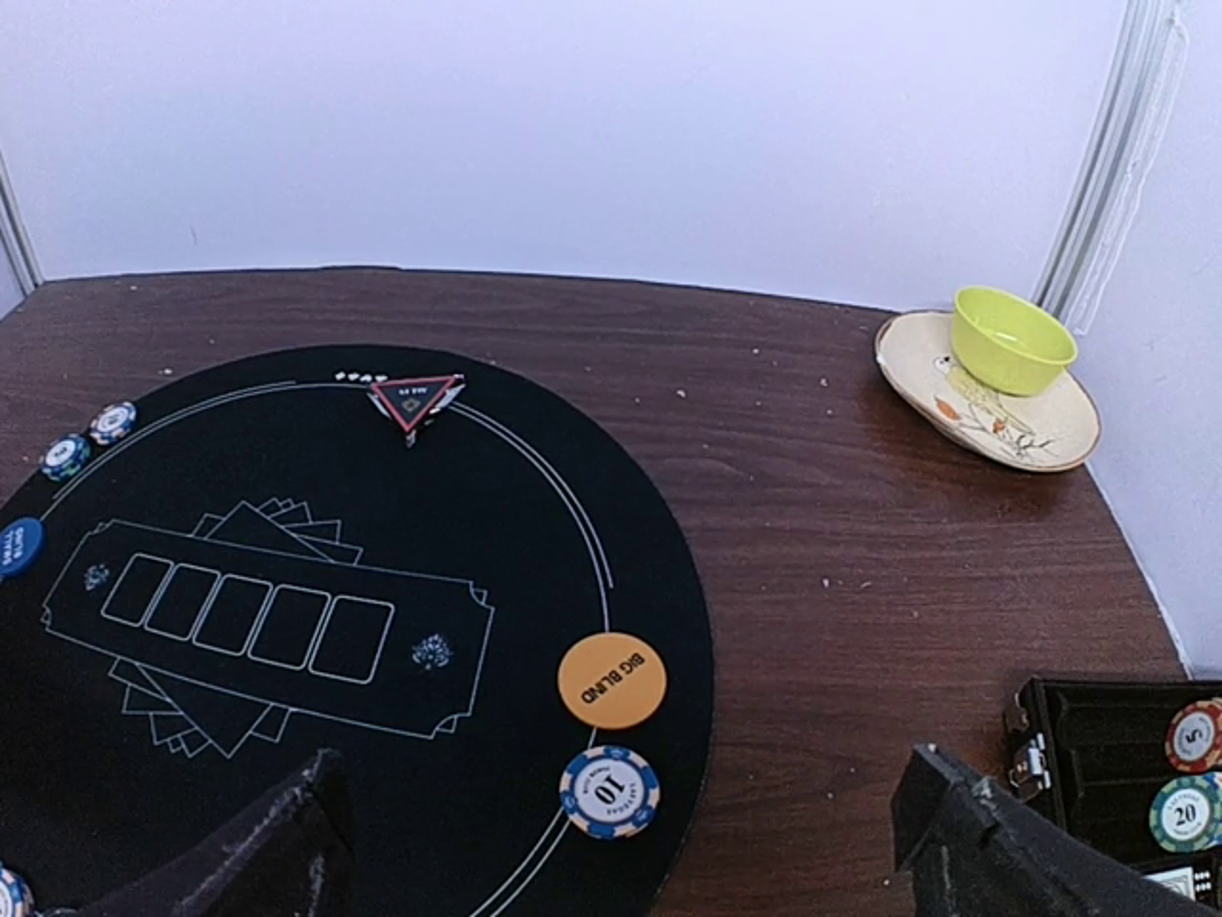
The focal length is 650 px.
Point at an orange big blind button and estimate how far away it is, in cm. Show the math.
Location: (613, 677)
Edges: (558, 681), (665, 681)
Span in pixels = 665 − 558 = 107 px
True span ≈ 4.8 cm
Depth = focal length × true span ÷ span in pixels = 650 × 4.8 ÷ 107 = 29.2 cm
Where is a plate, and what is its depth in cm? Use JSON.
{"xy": [1051, 430], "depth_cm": 42.4}
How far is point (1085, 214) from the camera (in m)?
0.467
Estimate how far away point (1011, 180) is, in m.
0.477
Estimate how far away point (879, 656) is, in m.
0.299
